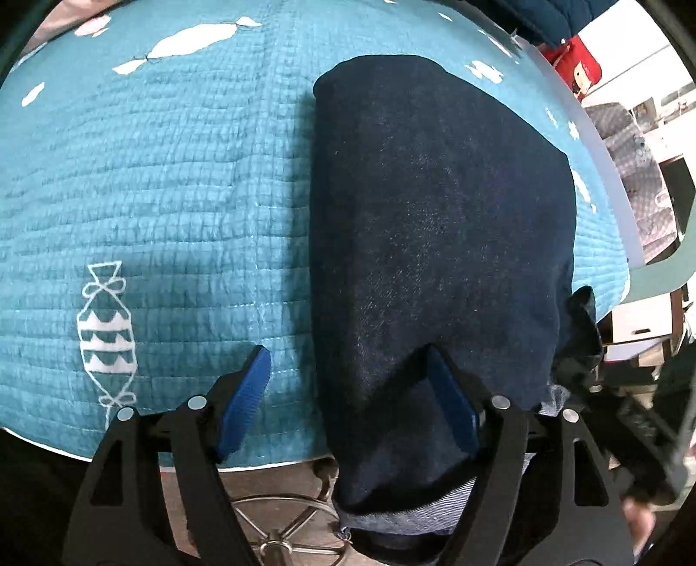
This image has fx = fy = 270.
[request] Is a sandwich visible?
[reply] No
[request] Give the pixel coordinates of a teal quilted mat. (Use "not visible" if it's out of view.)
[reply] [174, 196]
